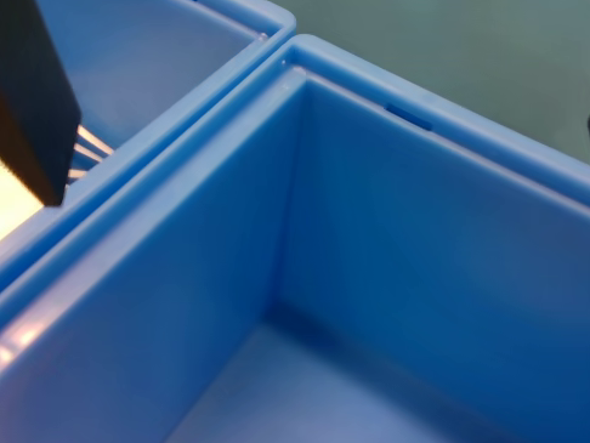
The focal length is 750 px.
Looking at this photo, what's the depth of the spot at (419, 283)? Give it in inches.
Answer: 10 inches
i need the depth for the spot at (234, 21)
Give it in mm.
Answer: 237 millimeters
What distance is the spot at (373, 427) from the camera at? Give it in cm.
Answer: 29 centimeters
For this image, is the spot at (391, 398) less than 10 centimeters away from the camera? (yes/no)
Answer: No
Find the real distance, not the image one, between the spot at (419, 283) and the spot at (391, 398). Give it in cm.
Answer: 6 centimeters
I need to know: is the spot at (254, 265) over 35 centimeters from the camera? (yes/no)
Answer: No
